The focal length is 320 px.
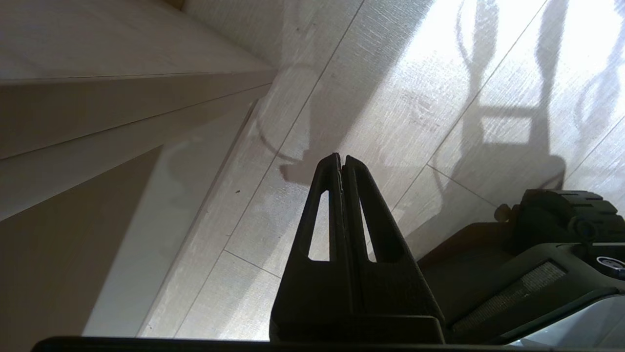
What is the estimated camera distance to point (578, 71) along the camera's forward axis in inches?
16.53

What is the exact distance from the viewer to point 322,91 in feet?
1.425

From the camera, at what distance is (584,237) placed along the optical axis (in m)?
0.345

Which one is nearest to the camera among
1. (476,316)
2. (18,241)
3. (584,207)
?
(476,316)

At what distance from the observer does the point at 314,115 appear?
1.465 feet

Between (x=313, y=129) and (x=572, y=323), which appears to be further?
(x=313, y=129)

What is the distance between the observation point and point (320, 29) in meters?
0.407

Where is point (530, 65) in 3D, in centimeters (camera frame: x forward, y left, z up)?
(41.8, -28.9, 15.2)

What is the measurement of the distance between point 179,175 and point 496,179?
17.80 inches

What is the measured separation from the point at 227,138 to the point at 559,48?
444mm

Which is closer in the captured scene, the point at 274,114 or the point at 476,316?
the point at 476,316

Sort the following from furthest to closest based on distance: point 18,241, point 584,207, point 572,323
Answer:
1. point 18,241
2. point 584,207
3. point 572,323

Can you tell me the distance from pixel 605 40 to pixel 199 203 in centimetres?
56.8

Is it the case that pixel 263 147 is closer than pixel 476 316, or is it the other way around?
pixel 476 316

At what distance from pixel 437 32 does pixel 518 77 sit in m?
0.129

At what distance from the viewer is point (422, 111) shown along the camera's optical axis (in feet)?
1.449

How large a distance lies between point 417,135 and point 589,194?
0.763ft

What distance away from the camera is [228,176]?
48.1cm

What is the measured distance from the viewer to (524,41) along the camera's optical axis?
16.07 inches

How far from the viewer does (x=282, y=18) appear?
1.323ft

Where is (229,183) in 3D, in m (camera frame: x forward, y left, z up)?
(0.485, 0.128, -0.006)

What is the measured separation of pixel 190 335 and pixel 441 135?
56.5cm

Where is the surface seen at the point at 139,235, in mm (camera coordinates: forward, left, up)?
(433, 240, -78)
